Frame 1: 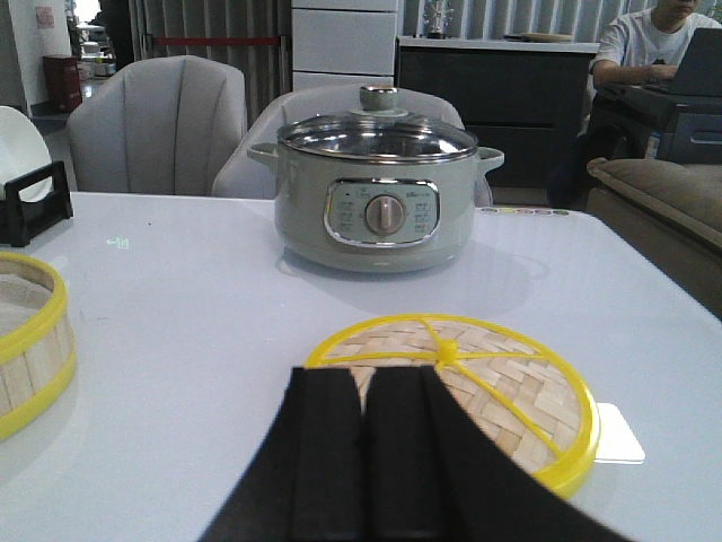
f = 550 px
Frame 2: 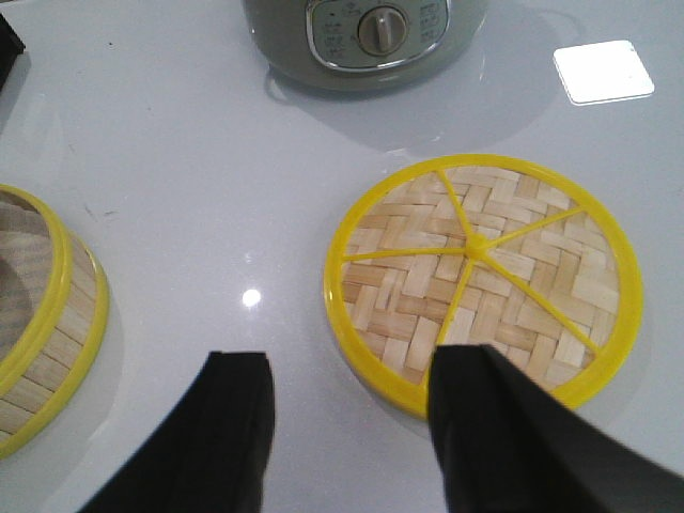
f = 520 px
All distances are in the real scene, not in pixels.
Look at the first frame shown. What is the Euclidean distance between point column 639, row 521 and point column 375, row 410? Approximately 0.311 m
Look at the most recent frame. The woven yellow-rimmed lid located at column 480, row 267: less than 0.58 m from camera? Yes
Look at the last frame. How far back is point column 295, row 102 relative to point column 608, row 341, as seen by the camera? Approximately 0.197 m
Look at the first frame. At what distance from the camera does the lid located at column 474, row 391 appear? Approximately 0.382 m
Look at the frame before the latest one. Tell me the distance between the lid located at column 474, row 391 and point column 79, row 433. Approximately 0.272 m
